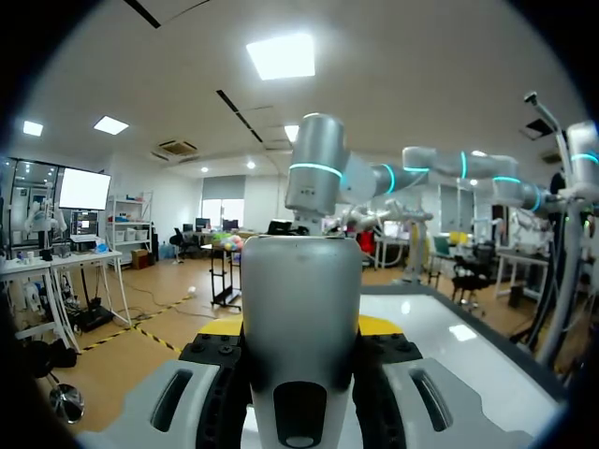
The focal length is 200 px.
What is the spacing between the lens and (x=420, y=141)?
293.5 centimetres

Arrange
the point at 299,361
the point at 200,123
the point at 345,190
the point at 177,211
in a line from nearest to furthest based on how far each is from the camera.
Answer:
1. the point at 299,361
2. the point at 345,190
3. the point at 200,123
4. the point at 177,211

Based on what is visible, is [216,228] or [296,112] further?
[216,228]

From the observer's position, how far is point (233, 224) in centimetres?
511.1

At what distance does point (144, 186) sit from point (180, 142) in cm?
168.5

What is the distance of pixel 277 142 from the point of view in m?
3.639

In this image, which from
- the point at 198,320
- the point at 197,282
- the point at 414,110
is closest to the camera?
the point at 198,320

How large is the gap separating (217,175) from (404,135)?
191.41 inches

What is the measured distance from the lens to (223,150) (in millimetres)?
3822

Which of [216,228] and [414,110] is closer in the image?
[414,110]

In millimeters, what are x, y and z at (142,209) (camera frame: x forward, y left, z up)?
(3666, 3965, 549)

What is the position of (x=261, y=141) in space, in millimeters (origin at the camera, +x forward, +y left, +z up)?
(3546, 832, 1758)

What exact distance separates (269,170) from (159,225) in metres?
3.330

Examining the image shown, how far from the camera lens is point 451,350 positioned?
0.927 feet

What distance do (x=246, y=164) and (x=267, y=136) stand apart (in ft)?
4.993

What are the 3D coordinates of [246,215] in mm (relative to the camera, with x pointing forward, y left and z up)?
(5144, 1535, 421)

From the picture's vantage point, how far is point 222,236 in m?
2.284

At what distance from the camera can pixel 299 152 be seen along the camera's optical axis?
334mm

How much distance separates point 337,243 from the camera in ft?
0.251

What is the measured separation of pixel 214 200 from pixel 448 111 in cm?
575.5

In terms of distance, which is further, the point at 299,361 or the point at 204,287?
the point at 204,287

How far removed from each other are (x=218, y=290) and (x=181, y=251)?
3.130m

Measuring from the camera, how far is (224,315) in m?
1.961
